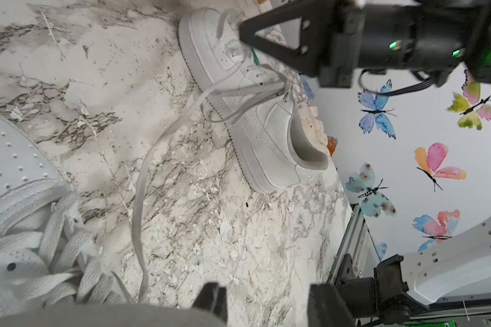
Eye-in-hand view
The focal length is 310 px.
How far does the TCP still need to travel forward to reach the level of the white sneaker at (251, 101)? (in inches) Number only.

13.1

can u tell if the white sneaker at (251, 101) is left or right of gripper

left

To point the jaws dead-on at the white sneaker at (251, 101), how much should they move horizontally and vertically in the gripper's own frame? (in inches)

0.8 to the left, 3.4 down

